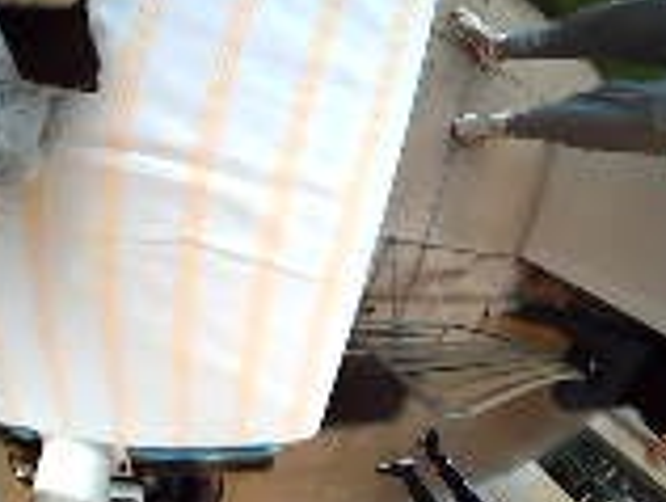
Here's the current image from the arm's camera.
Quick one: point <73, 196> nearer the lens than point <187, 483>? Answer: yes
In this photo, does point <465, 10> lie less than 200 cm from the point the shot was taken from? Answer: yes
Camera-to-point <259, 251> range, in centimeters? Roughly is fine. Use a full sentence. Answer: Point <259, 251> appears at a camera distance of 26 cm.
